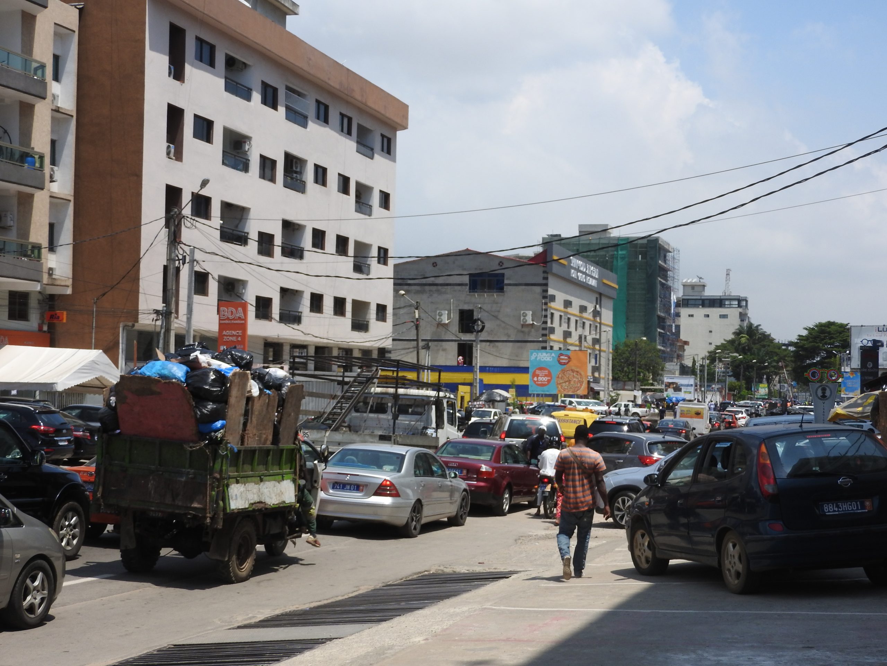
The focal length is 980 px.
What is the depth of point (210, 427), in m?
10.602
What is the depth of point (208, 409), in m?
10.586
